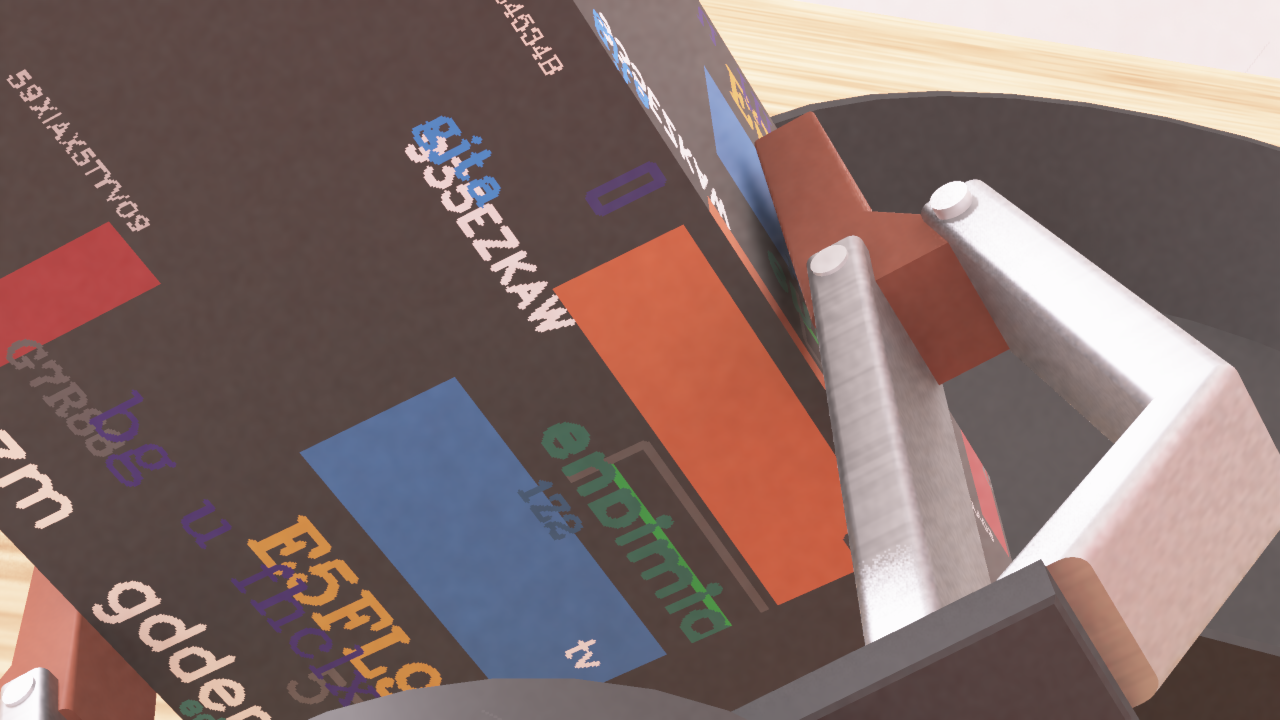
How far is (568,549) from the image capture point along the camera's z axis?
299 mm

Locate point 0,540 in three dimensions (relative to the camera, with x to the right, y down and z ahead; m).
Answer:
(-0.116, 0.033, 0.432)

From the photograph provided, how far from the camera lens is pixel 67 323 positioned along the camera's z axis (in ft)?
0.901

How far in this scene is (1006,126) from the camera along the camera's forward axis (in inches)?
23.50

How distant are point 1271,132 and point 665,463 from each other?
1.633 feet

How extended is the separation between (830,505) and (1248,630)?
0.211m

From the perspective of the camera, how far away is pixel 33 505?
11.42 inches

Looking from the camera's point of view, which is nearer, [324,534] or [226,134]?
[226,134]

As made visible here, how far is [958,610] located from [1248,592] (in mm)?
294

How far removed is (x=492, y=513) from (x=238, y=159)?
58 mm

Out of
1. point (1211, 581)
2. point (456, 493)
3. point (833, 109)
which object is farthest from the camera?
point (833, 109)

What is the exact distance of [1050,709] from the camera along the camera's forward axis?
0.218 meters

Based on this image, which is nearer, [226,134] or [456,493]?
[226,134]

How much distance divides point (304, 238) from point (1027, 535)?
26.0cm

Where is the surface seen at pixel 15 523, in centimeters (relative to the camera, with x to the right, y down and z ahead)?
(-7.6, 2.0, 29.2)

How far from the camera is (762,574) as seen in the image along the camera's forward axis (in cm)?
30.3

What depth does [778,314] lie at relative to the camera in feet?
0.919

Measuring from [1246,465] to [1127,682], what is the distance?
24 millimetres

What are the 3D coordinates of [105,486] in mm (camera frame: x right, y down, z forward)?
(-65, 15, 289)

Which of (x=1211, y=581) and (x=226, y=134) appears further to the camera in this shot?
(x=226, y=134)

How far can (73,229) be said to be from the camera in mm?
267

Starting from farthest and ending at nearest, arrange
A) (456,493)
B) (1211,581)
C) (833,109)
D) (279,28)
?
(833,109) → (456,493) → (279,28) → (1211,581)

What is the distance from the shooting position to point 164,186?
10.42 inches
